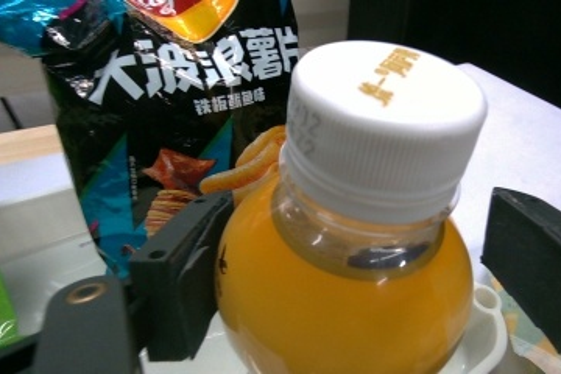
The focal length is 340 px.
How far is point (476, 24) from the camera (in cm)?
127.2
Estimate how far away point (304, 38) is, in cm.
169.7
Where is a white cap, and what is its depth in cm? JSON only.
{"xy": [387, 106], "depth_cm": 5.0}
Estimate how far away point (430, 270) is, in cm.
6.4
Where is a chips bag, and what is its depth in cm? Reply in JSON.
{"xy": [169, 69], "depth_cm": 13.8}
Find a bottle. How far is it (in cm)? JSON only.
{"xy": [346, 276], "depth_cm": 6.2}
